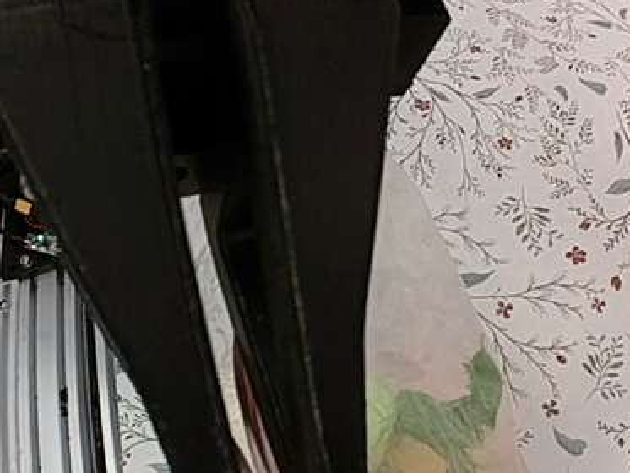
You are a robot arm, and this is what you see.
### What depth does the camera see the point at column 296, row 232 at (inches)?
Around 2.6 inches.

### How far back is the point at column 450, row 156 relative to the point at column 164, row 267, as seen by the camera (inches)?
Roughly 17.4 inches.

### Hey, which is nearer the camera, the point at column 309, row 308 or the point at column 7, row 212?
The point at column 309, row 308 is nearer the lens.

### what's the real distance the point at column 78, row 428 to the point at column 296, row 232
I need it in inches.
Close to 16.2 inches.

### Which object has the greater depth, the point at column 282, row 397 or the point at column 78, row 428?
The point at column 78, row 428 is the farther one.

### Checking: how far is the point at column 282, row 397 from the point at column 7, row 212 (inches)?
Approximately 20.8 inches.

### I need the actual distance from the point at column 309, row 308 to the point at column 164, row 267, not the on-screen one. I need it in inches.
My estimate is 0.7 inches.

